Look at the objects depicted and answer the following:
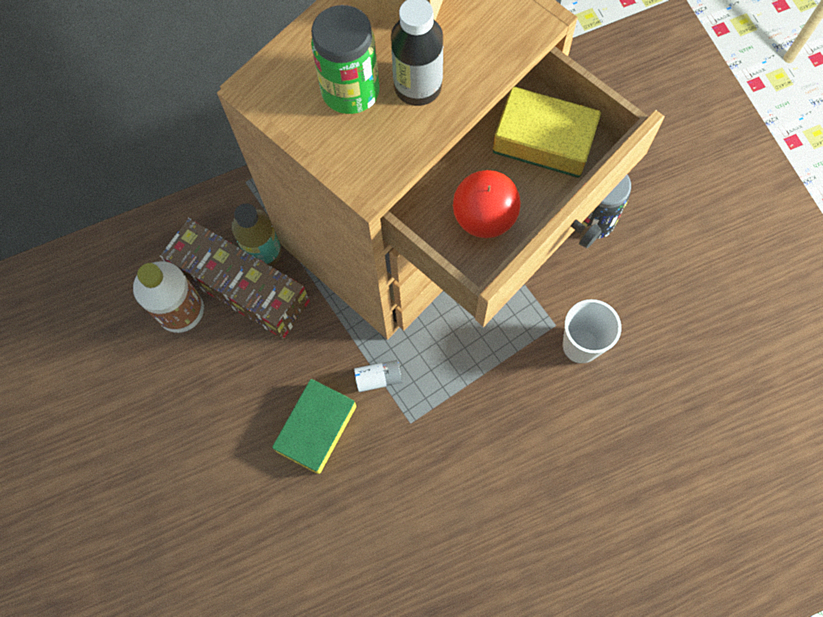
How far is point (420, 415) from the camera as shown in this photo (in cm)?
121.3

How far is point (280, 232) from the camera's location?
1.23 meters

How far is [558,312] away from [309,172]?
513 mm

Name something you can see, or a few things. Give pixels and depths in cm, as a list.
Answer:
- box [237,278]: 120.9 cm

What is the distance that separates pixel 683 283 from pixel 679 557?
1.257ft

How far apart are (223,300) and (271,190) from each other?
24.7 cm

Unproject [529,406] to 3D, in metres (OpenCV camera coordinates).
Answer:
(0.163, 0.136, 1.214)

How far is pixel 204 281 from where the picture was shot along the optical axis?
120.8 centimetres

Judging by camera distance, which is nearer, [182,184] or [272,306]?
[272,306]

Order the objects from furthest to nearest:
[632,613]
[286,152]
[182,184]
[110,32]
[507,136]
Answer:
[182,184]
[110,32]
[632,613]
[507,136]
[286,152]

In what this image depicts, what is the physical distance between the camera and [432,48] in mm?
814

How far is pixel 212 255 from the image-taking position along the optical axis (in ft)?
4.00

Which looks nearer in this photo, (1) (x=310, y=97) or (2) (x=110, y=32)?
(1) (x=310, y=97)

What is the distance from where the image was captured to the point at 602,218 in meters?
1.22

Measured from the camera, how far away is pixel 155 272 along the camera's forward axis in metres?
1.13

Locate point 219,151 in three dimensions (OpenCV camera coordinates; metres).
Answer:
(-0.414, -0.339, 1.893)

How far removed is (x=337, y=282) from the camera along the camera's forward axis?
3.919 ft

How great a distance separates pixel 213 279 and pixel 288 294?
108 mm
